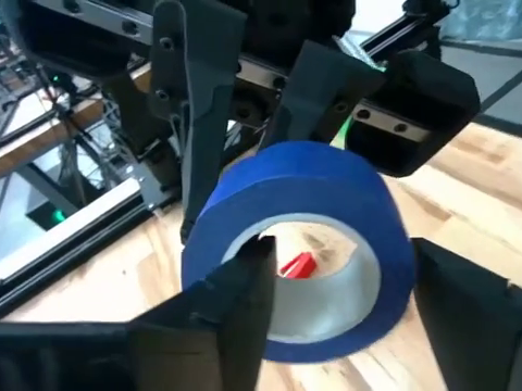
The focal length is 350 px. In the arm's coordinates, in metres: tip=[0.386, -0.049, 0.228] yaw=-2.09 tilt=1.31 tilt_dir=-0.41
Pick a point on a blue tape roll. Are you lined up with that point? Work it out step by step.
Blue tape roll: pixel (306, 183)
Spot straight below the gripper: (345, 260)
Gap right in the picture ~ 0.003 m
Gap up in the picture ~ -0.007 m (as if seen from straight overhead; perspective puts the point's pixel above the landing spot)
Picture right, in the arm's axes = (cos(yaw), sin(yaw)) = (cos(-2.09), sin(-2.09)) = (-0.496, -0.868)
Picture up, in the arm's axes = (-sin(yaw), cos(yaw)) = (0.868, -0.496)
Move = gap right * picture right + gap up * picture up = 0.003 * (-0.496, -0.868) + (-0.007) * (0.868, -0.496) = (-0.008, 0.001) m
New position = tip + move = (0.386, -0.049) + (-0.008, 0.001) = (0.378, -0.048) m
Distance to move = sqrt((-0.008)**2 + 0.001**2) = 0.008 m
Lined up (within 0.02 m)? 0.008 < 0.02, so yes
